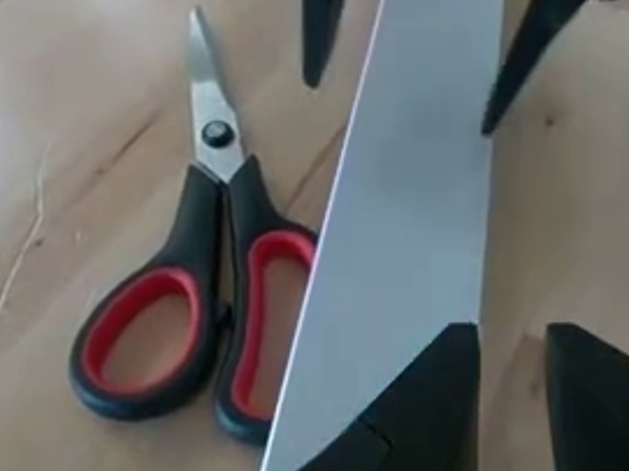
Question: Point (186, 379) or point (488, 219), which one's closer?
Answer: Point (186, 379).

Question: Point (184, 133) or point (340, 191), which one's closer?
Answer: Point (340, 191).

Question: Depth reading at point (275, 172)?
Answer: About 27.5 cm.

Question: How far away from the viewer does point (282, 191) sit?
Answer: About 26.8 cm.

Question: Estimate, in the real 3D scene, the distance from point (340, 191) to point (282, 191).
Answer: About 2.6 cm.

Question: What's the depth of point (119, 200) in this frame?
Answer: About 27.1 cm.

